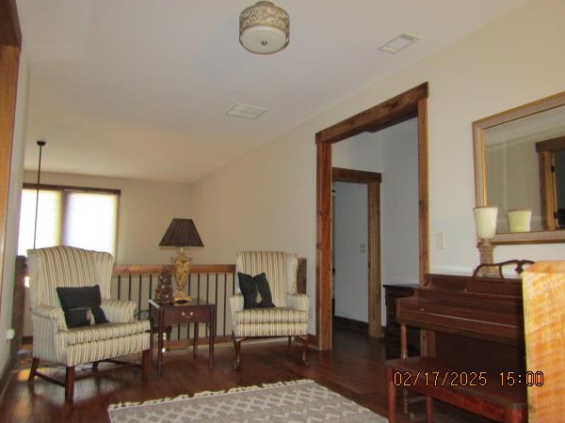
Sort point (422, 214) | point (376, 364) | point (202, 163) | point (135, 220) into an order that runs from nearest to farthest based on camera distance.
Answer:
1. point (422, 214)
2. point (376, 364)
3. point (202, 163)
4. point (135, 220)

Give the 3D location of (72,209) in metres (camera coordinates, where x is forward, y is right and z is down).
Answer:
(8.07, -4.04, -0.04)

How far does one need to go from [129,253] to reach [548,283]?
344 inches

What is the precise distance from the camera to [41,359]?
3.01m

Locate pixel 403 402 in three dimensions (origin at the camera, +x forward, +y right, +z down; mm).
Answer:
(2642, 767, 1215)

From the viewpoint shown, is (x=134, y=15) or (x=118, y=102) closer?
(x=134, y=15)

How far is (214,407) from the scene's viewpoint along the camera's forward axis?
264cm

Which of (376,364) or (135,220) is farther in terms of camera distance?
(135,220)

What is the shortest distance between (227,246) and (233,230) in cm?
36

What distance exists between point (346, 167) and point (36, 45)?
337 cm

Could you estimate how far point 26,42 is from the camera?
316 centimetres

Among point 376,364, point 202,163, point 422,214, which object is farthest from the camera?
point 202,163

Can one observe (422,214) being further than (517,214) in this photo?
Yes

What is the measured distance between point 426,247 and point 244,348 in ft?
7.21

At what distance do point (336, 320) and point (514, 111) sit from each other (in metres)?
4.10

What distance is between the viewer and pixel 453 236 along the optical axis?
299 cm

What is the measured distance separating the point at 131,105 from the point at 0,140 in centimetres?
207

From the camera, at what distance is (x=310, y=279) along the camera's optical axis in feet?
15.5

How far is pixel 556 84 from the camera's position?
2.43 metres

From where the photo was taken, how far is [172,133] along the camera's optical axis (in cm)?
554

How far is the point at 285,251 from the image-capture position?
5.27m

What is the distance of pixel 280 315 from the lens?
12.3 feet

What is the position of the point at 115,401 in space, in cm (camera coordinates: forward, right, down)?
(272, -109, 125)
